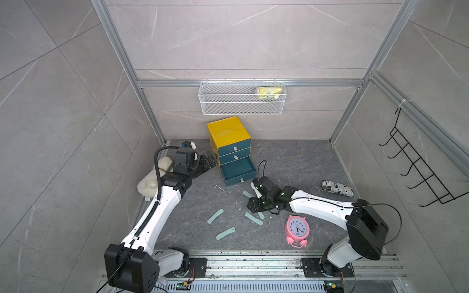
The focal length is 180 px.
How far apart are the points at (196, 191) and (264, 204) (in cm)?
42.9
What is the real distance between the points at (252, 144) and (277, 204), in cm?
65.7
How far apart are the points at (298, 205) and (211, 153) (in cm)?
37.2
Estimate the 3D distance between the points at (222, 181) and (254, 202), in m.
0.323
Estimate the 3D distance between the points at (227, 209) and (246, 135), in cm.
40.3
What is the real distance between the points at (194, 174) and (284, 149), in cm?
72.5
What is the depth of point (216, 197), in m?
0.966
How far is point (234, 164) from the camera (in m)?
1.015
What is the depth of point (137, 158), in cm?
96.9
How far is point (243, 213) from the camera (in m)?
0.908
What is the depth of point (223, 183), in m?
1.015
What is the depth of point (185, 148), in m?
0.603
